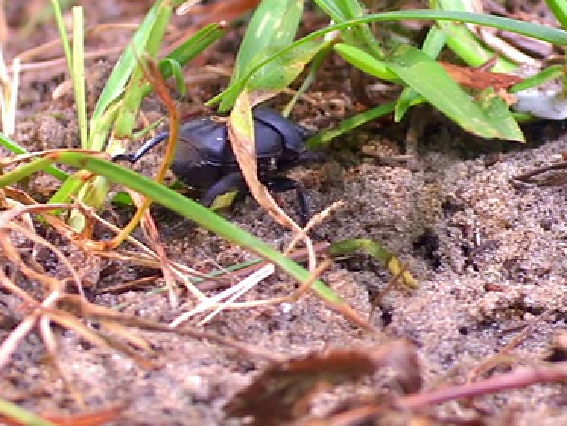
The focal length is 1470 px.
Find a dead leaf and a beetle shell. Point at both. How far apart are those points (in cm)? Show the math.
Dead leaf: pixel (250, 160), depth: about 18.9 cm
Beetle shell: pixel (219, 155), depth: about 20.6 cm
Offset in the image plane: about 0.5 cm
Depth offset = 20.6 - 18.9 = 1.7 cm
Straight-line distance = sqrt(offset in the image plane^2 + depth offset^2) = sqrt(0.5^2 + 1.7^2) = 1.8 cm
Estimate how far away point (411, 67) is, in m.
0.201
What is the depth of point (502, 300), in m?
0.185
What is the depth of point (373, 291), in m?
0.192
